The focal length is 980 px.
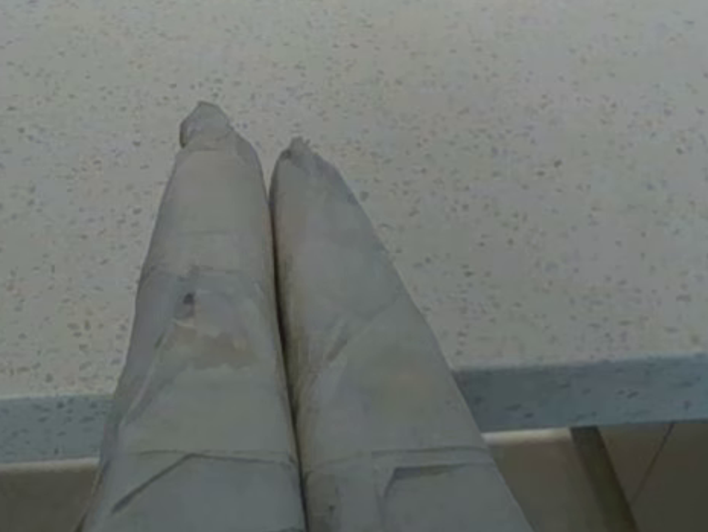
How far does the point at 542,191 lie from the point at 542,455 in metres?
1.010

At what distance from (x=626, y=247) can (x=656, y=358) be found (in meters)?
0.052

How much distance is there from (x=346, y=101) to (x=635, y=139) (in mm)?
125

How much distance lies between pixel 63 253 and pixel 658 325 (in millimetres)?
222

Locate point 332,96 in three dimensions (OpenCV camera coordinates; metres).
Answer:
(-0.012, -0.077, 0.454)

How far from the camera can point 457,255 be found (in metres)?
0.394

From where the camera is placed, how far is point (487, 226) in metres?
0.407

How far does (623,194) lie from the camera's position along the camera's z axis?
16.81 inches

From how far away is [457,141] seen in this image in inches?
17.36

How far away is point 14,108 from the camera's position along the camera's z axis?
0.429 metres

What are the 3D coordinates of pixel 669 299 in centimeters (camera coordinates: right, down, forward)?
(11.3, 1.2, 39.0)

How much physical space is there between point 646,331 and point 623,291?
0.019 metres

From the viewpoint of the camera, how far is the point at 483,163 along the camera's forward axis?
1.415ft

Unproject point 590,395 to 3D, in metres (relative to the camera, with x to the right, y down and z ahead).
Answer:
(0.083, 0.047, 0.378)

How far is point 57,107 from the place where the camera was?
17.00 inches

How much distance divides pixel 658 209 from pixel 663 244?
0.020m

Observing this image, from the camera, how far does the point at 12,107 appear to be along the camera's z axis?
1.408ft

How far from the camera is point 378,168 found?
0.423 meters
